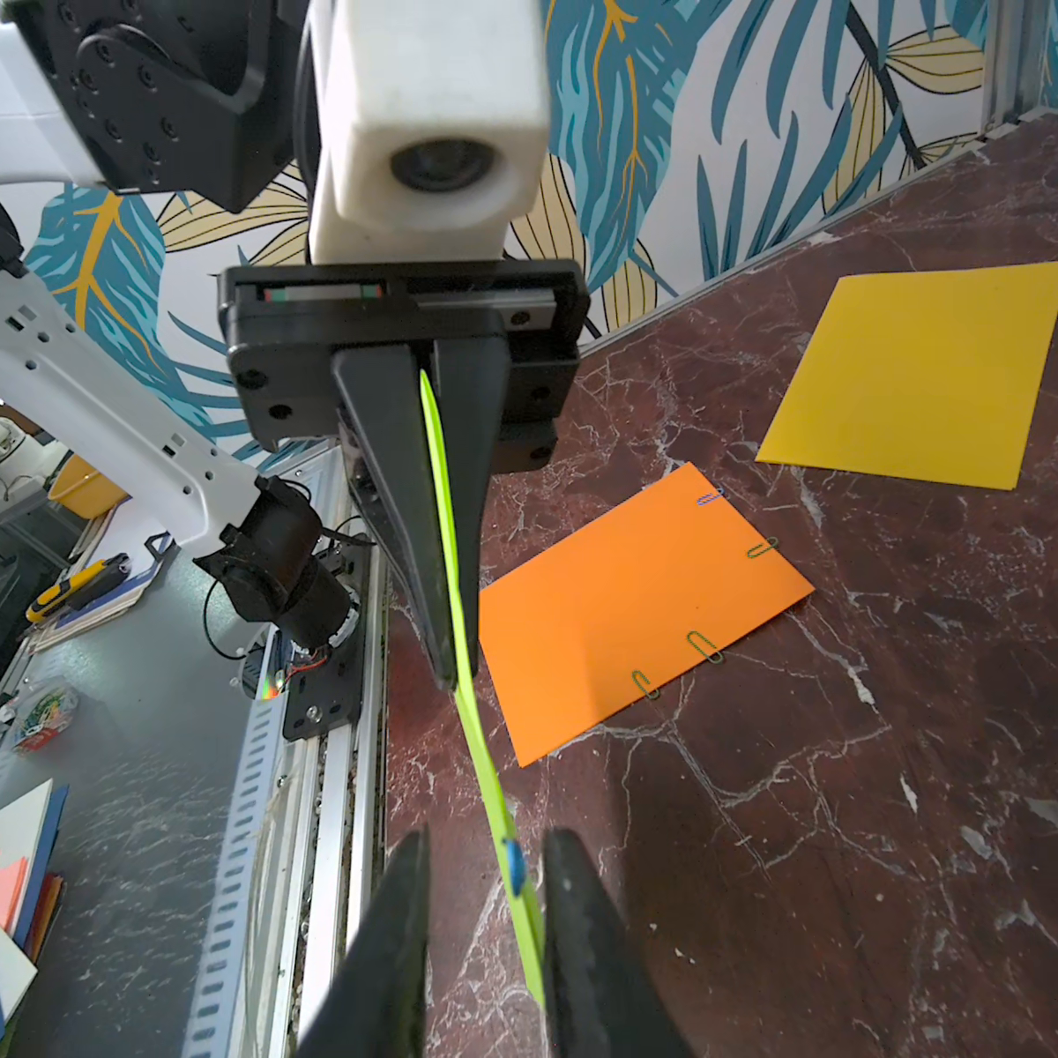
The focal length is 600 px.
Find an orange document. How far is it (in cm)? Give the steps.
Location: (665, 582)
Edge pixels: (496, 688), (755, 529)
Size in pixels = sqrt((755 - 496)**2 + (688 - 529)**2) = 304 px
Real size ~ 21.0 cm
Depth = focal length * real size / size in pixels = 600 * 21.0 / 304 = 41.4 cm
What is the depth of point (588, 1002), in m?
0.06
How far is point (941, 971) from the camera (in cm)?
24.4
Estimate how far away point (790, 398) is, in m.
0.47
